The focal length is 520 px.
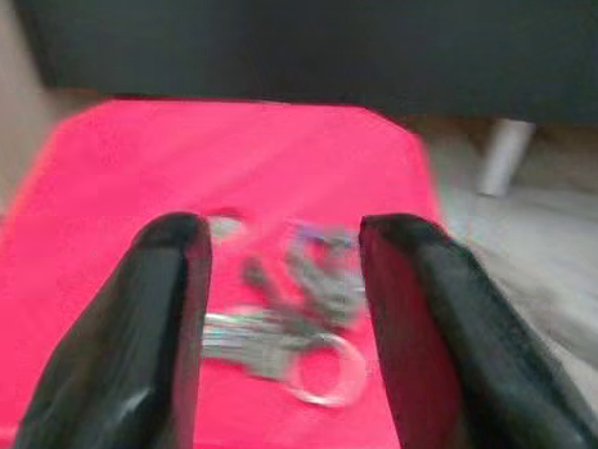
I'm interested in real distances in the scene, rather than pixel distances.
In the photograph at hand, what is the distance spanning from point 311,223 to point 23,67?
61.8cm

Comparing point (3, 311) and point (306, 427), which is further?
point (3, 311)

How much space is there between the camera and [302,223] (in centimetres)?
30.2

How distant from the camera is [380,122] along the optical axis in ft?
1.264

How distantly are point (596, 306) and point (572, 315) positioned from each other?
0.150 ft

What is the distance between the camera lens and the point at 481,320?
0.063 metres

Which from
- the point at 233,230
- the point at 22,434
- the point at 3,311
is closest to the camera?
the point at 22,434

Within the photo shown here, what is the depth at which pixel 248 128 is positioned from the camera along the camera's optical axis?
372 millimetres

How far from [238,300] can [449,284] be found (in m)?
0.194

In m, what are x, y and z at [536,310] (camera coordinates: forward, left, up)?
(0.776, -0.343, -0.126)

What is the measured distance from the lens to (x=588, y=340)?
750 millimetres

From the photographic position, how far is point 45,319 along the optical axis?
242 mm

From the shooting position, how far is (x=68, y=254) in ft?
0.898

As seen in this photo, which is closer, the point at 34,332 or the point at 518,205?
the point at 34,332

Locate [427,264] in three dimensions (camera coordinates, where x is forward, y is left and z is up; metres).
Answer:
(0.071, -0.017, -0.005)

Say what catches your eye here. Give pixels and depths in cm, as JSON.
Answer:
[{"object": "keys", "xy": [288, 313], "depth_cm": 24.8}]

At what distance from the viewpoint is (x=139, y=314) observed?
2.41 inches

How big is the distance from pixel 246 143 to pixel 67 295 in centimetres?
16.1
